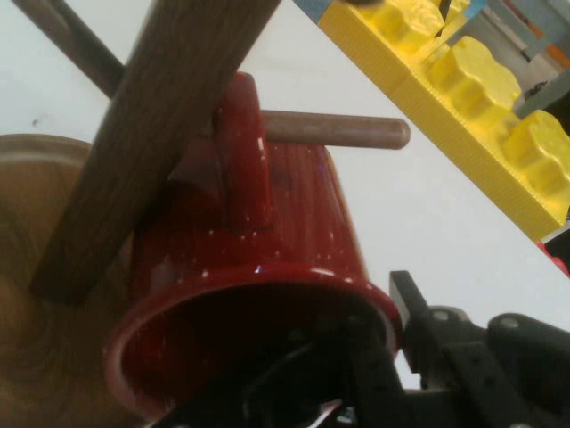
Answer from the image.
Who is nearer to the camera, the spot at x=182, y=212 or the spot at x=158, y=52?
The spot at x=158, y=52
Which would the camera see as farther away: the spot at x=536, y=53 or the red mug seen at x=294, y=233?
The spot at x=536, y=53
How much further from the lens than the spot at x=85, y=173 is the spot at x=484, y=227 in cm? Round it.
Around 30 centimeters
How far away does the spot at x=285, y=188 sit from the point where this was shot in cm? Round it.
Around 16 centimeters
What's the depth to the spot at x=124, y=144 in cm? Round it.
Around 16 centimeters
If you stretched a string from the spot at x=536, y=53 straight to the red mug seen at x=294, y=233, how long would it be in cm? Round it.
Around 268 centimeters
